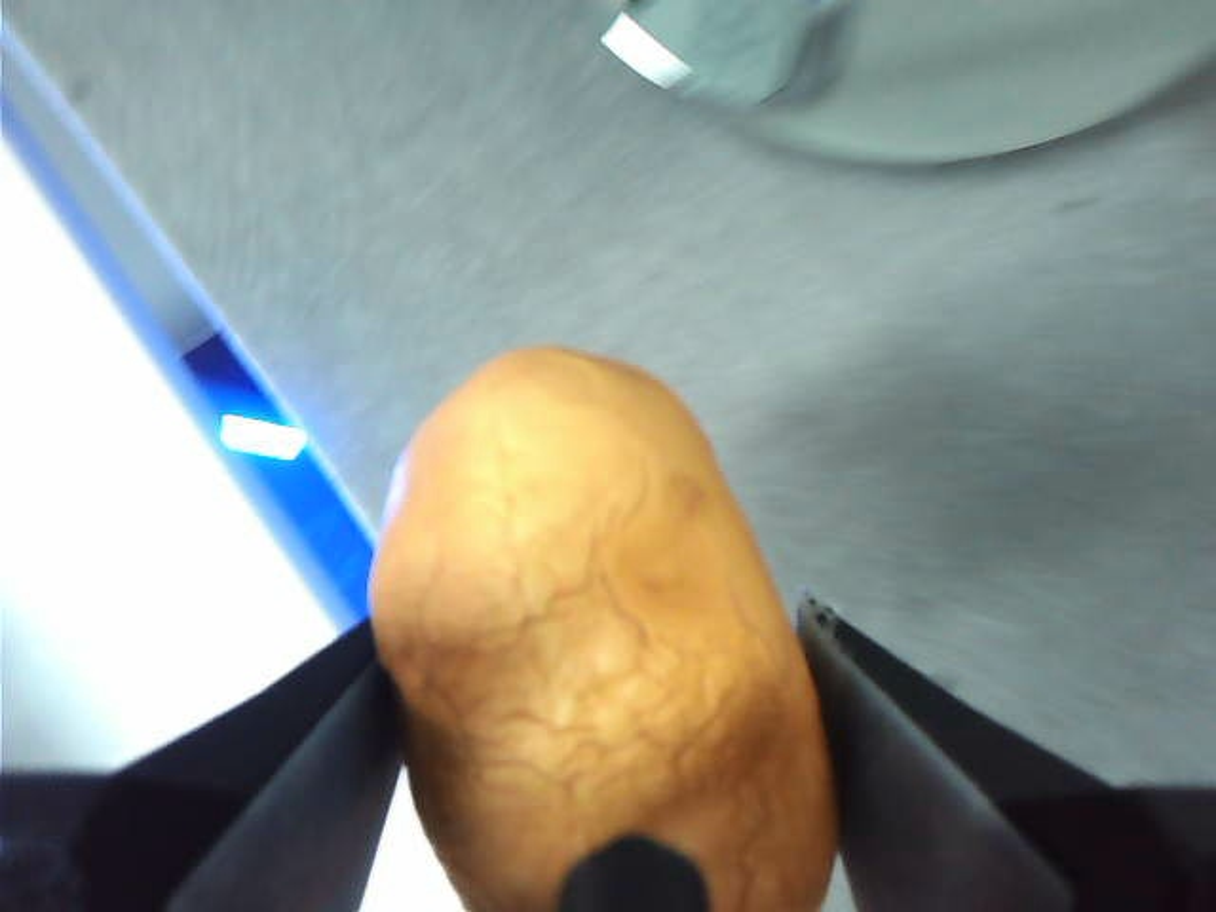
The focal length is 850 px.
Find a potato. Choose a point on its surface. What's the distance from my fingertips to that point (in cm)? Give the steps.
Where the fingertips would meet: at (622, 618), depth ≈ 13.4 cm
Potato: at (589, 646), depth ≈ 9.1 cm
Forward = object depth − fingertip depth = 9.1 − 13.4 = -4.3 cm
Right of the fingertips ≈ -0.3 cm
Down from the fingertips ≈ -0.5 cm
Total distance = √(forward² + right² + down²) = √((-4.3)² + (-0.3)² + (-0.5)²) = 4.3 cm
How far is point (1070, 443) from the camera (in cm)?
29.2
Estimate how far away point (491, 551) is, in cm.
9.4
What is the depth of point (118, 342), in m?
0.286
